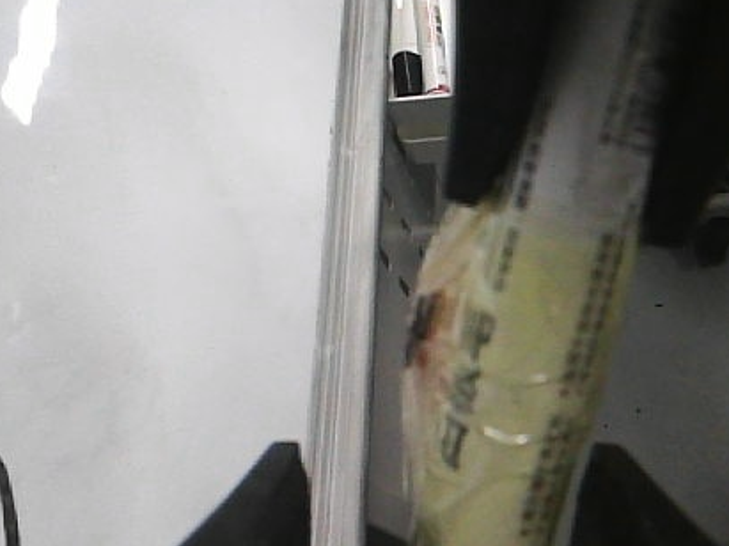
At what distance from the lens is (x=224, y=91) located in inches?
11.42

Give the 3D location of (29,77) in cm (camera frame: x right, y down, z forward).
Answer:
(-9.3, -5.5, 25.5)

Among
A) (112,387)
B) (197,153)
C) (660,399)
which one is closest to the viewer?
(112,387)

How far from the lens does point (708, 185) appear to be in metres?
0.088

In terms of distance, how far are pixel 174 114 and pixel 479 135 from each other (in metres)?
0.203

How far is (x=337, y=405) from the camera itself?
10.63 inches

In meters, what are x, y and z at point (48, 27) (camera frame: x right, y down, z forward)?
(-0.091, -0.071, 0.264)

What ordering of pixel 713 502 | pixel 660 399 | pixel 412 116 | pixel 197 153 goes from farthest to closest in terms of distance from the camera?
pixel 660 399, pixel 713 502, pixel 412 116, pixel 197 153

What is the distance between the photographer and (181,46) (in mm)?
287

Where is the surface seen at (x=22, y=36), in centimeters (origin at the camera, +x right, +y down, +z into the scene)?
(-9.6, -6.7, 25.8)

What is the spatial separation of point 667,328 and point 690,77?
3.558 ft

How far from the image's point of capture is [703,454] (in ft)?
3.352

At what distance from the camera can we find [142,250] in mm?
257

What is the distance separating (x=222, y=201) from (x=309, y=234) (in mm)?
31

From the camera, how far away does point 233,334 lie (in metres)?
0.263

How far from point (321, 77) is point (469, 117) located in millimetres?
235

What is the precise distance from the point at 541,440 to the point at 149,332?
173 millimetres

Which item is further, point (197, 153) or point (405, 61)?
point (405, 61)

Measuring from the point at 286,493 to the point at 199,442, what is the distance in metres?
0.155

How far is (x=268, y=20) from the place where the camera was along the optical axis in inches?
12.21

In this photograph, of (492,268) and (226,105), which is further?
(226,105)

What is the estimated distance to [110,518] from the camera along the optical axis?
22.8 centimetres

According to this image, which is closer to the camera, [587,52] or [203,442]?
[587,52]
